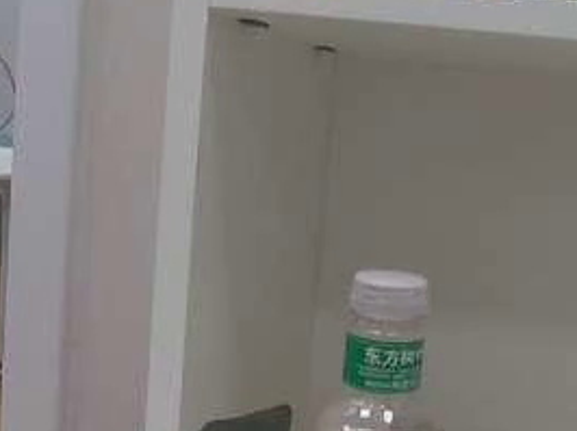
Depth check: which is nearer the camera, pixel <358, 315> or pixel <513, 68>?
Pixel <358, 315>
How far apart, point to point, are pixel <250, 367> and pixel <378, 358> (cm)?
13 cm
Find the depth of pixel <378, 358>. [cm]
43 cm
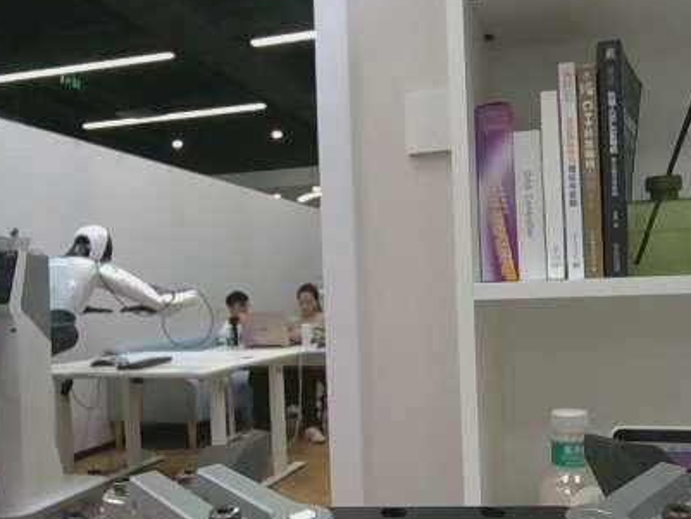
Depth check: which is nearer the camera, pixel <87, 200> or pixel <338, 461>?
Pixel <338, 461>
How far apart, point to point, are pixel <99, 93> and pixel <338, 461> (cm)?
694 cm
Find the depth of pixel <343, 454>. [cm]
100 cm
